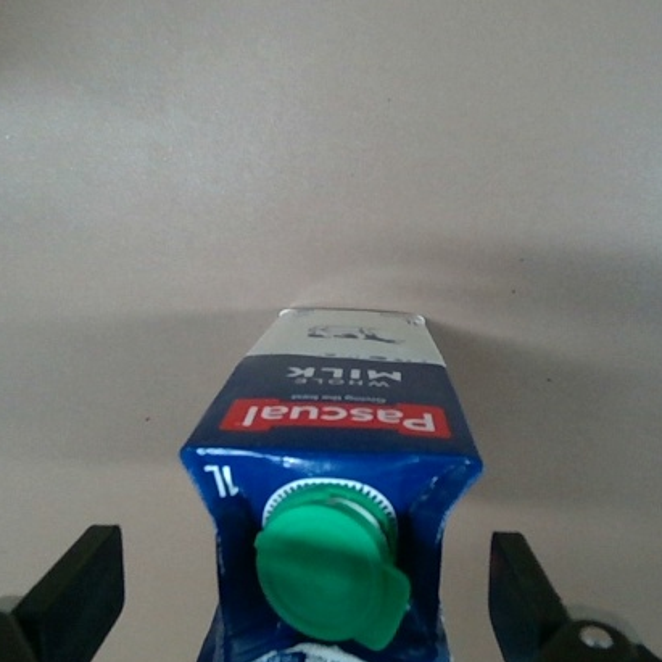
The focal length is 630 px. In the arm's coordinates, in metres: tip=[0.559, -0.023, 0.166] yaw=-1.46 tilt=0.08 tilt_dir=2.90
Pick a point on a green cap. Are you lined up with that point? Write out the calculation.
Green cap: at (327, 577)
Spot straight below the gripper: (307, 565)
Gap right in the image ≈ 0.008 m
Gap up in the image ≈ 0.016 m
Image right, in the arm's axes = (cos(yaw), sin(yaw)) = (cos(-1.46), sin(-1.46)) = (0.111, -0.994)
Image up, in the arm's axes = (-sin(yaw), cos(yaw)) = (0.994, 0.111)
Move = gap right × image right + gap up × image up = 0.008 × (0.111, -0.994) + 0.016 × (0.994, 0.111) = (0.017, -0.006) m
Target = tip + move = (0.559, -0.023) + (0.017, -0.006) = (0.576, -0.029) m
Distance to move = √(0.017² + (-0.006)²) = 0.018 m
Lined up (within 0.02 m)? 0.018 < 0.02, so yes
